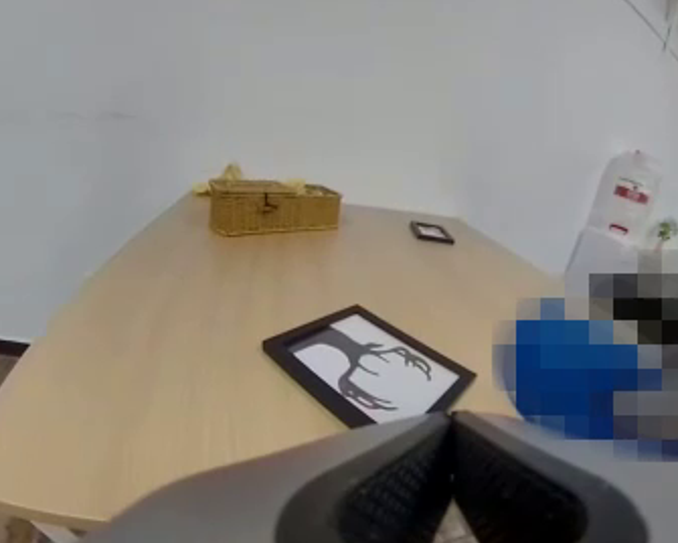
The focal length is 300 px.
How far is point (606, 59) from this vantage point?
3.170 feet

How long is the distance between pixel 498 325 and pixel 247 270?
1.440ft

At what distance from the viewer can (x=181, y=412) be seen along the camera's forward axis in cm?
27.3

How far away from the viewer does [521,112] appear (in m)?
1.06

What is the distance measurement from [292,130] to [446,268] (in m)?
0.71

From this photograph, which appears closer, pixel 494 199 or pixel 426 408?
pixel 426 408

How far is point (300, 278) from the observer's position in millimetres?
540

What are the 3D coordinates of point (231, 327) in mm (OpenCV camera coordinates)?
(-137, 69, 398)

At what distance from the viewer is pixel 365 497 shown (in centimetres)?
6.3

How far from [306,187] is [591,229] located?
61.25 inches

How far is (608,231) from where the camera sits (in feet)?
4.04

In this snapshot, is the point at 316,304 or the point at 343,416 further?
the point at 316,304

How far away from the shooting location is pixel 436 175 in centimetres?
113.7

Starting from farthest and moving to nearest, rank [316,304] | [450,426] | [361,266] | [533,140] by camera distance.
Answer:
1. [533,140]
2. [361,266]
3. [316,304]
4. [450,426]

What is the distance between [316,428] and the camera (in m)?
0.27

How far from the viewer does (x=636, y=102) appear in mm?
1073

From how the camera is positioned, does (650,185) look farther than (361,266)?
Yes

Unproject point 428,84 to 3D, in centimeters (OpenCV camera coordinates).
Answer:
(28.9, -69.2, 98.3)

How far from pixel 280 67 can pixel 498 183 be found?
979mm

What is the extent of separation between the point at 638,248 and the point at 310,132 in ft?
5.97

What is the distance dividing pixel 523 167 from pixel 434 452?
56.83 inches

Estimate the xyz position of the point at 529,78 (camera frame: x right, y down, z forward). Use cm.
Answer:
(75.6, -85.1, 99.7)

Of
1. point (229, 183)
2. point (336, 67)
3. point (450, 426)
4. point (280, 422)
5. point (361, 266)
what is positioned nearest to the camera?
point (450, 426)
